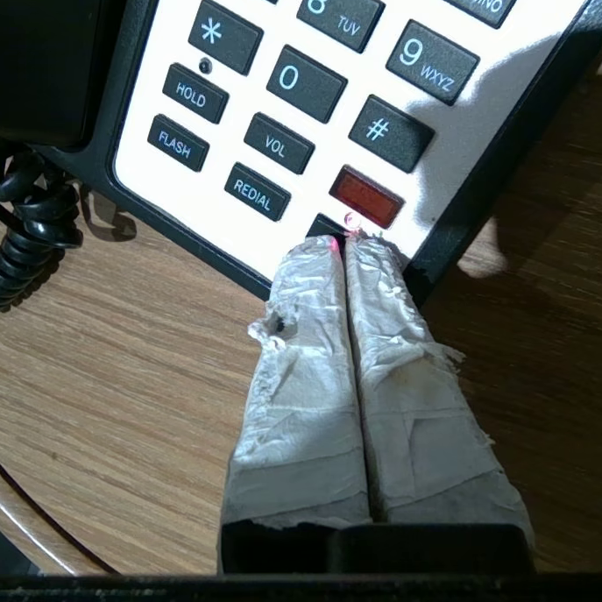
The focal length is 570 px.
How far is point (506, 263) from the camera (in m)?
0.132
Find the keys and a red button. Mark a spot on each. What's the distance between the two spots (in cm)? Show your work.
Keys: at (302, 86), depth ≈ 10.8 cm
Red button: at (367, 198), depth ≈ 11.3 cm
Difference across the image ≈ 2.5 cm
Depth difference = 11.3 − 10.8 = 0.5 cm
Total distance = √(difference across the image² + depth difference²) = √(2.5² + 0.5²) = 2.5 cm
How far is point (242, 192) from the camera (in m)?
0.121
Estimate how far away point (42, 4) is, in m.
0.101
